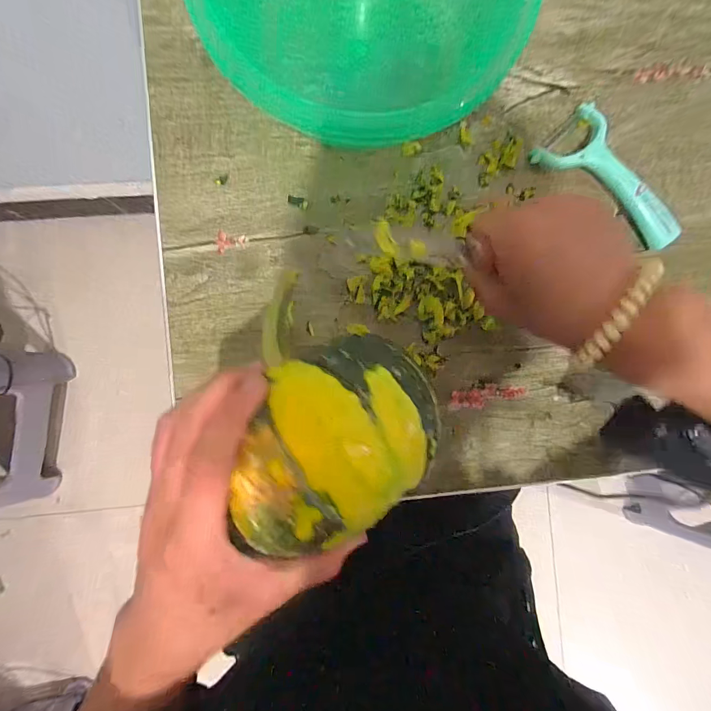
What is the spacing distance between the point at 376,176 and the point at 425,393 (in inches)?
8.15

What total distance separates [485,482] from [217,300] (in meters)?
0.28

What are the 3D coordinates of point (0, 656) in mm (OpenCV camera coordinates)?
(-974, 825, 985)

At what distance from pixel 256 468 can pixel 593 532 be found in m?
0.42

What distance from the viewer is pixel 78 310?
1040 millimetres

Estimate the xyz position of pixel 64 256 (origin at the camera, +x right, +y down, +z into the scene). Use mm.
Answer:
(-820, -280, 1013)

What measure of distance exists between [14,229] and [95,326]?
0.34 meters

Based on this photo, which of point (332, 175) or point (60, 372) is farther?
point (60, 372)

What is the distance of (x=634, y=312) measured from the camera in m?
0.19

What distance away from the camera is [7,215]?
2.824 ft

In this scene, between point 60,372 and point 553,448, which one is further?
point 60,372

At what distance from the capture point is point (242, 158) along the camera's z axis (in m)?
0.30

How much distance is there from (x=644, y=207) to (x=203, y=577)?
0.40 meters

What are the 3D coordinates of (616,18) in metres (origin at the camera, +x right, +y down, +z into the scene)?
(0.233, -0.300, 0.320)

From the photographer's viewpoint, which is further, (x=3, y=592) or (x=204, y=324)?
(x=3, y=592)

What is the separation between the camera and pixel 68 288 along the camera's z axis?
1.03m

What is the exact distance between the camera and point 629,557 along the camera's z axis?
37.0 centimetres

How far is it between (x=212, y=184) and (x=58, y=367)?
3.266 feet

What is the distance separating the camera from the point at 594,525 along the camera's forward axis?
40.4 cm

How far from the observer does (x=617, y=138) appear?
326mm

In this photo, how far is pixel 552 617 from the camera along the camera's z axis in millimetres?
432
